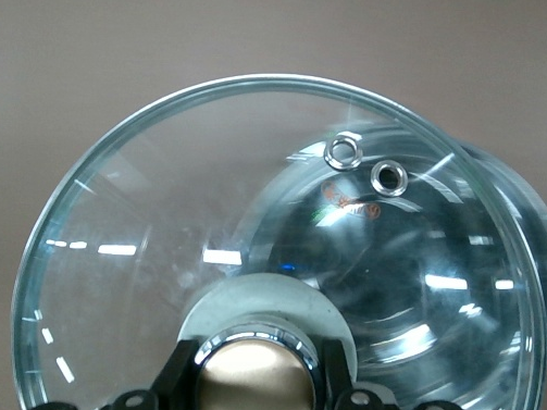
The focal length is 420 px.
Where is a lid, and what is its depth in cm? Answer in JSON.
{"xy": [311, 181], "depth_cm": 22.9}
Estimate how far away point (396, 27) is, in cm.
40.4
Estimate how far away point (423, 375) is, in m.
0.213
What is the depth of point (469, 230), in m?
0.207
